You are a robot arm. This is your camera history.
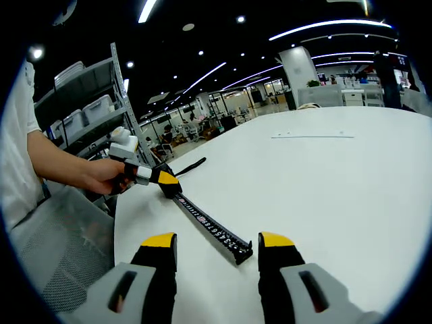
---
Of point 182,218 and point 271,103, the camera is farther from point 271,103.
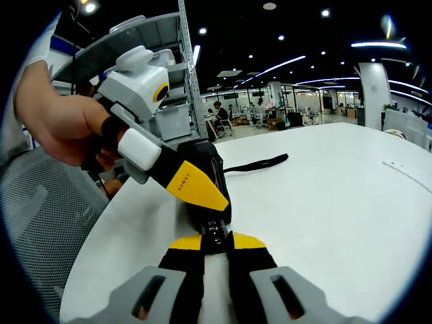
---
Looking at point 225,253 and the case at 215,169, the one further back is the case at 215,169.
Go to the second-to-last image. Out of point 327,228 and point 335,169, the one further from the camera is point 335,169.
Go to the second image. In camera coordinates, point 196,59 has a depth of 303.2 centimetres.
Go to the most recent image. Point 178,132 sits 109.1 centimetres from the camera.
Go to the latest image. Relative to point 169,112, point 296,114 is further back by 297.9 centimetres.
